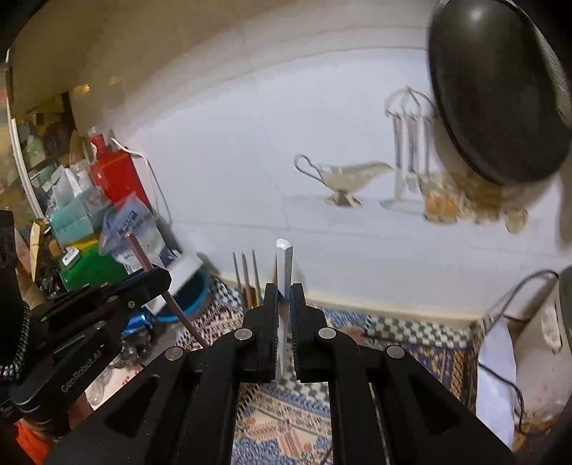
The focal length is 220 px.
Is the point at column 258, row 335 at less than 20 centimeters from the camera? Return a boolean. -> True
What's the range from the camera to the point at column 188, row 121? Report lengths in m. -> 0.332 meters
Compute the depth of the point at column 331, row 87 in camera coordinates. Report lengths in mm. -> 216 millimeters
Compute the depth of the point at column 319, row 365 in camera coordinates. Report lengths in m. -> 0.068 meters
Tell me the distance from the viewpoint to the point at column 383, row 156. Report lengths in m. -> 0.242 meters
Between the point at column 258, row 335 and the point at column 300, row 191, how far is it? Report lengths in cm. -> 27.2 centimeters
